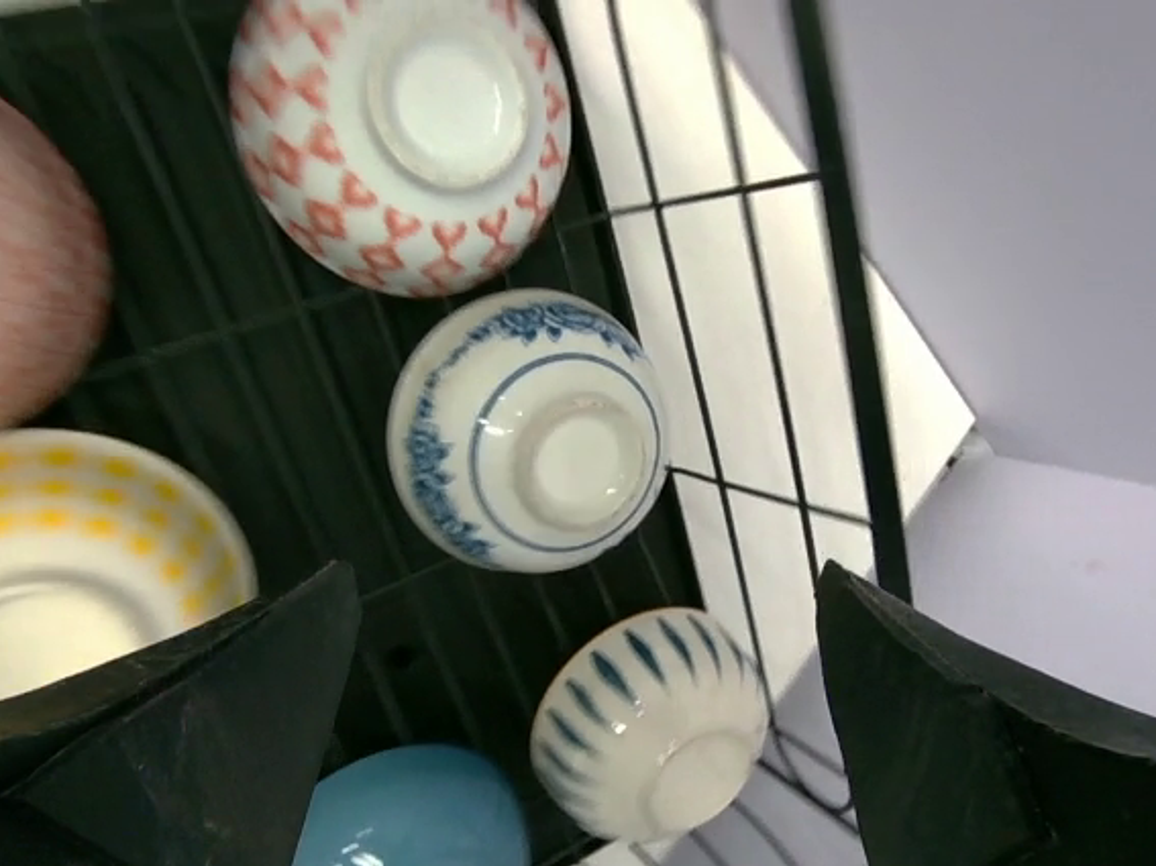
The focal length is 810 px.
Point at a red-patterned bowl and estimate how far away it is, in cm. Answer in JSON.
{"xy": [402, 127], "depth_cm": 23.7}
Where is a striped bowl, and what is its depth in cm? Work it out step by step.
Location: (651, 722)
Edge pixels: (566, 810), (738, 648)
Apparent size = sqrt((738 - 566)^2 + (810 - 648)^2) = 236 px
Physical size: about 10.2 cm
Depth = focal length * physical size / apparent size = 810 * 10.2 / 236 = 35.0 cm
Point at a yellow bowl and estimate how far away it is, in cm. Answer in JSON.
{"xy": [90, 551], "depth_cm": 23.2}
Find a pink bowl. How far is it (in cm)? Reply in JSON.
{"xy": [27, 259], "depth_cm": 21.9}
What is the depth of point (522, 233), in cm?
28.1
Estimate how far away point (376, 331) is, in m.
0.322
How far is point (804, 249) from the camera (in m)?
0.453
